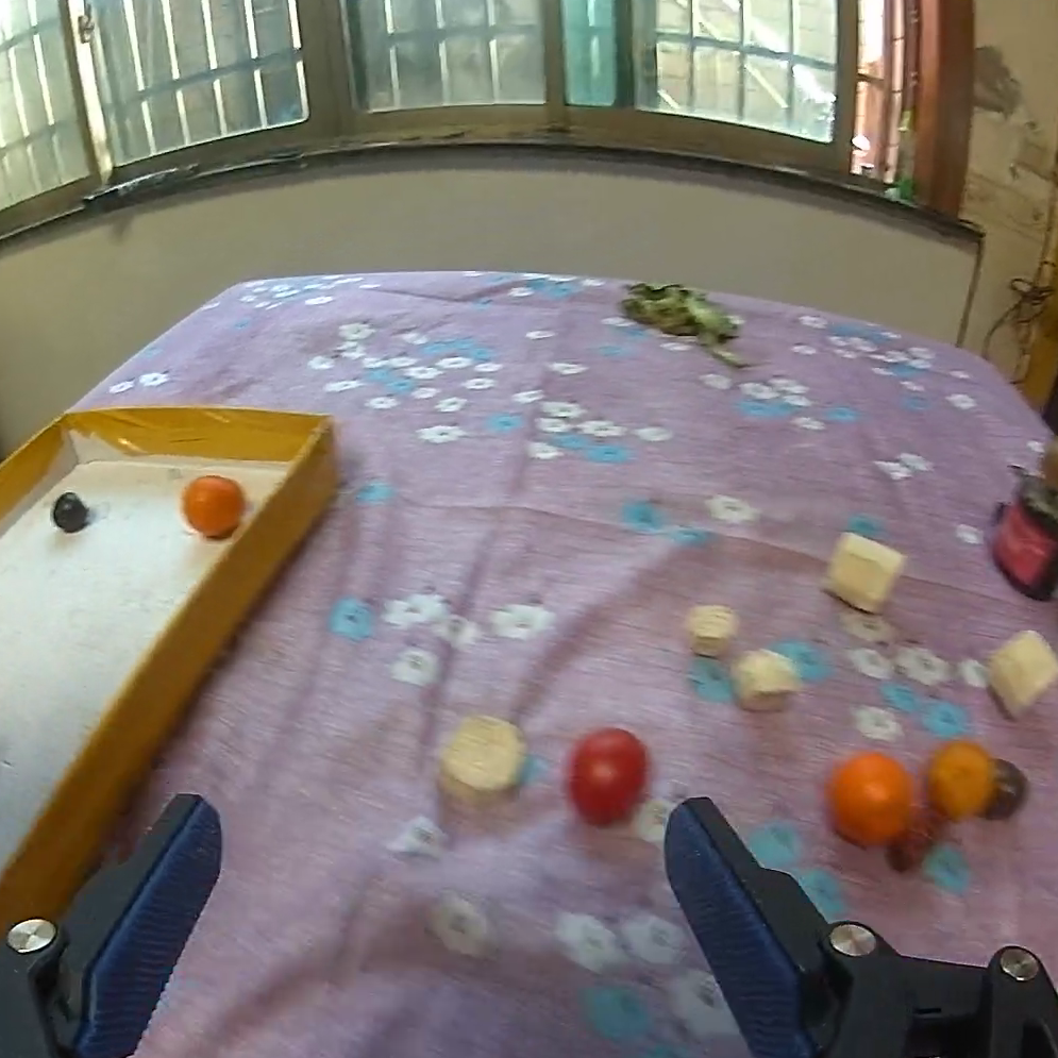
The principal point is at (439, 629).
Query: Hey, could you tell me where the tangerine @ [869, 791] sits relative to the gripper camera? Give me x, y, z in cm, with the axes defined as x right, y down, z forward.
Result: (14.8, 5.7, 18.3)
